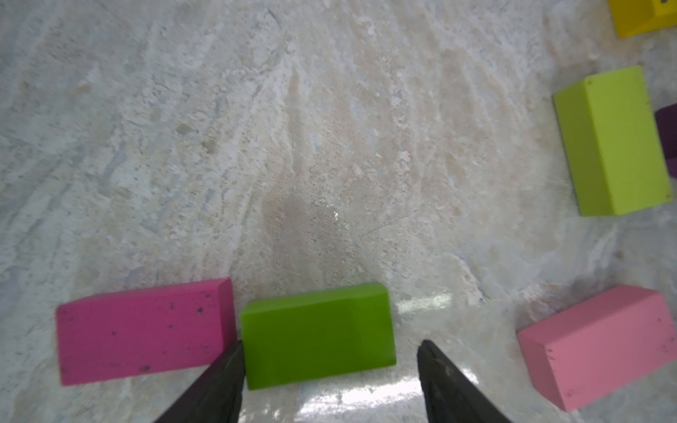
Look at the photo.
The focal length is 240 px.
Does the red block seen at (165, 328) sit on the left-hand side of the gripper in this picture? Format: JSON
=> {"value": true}
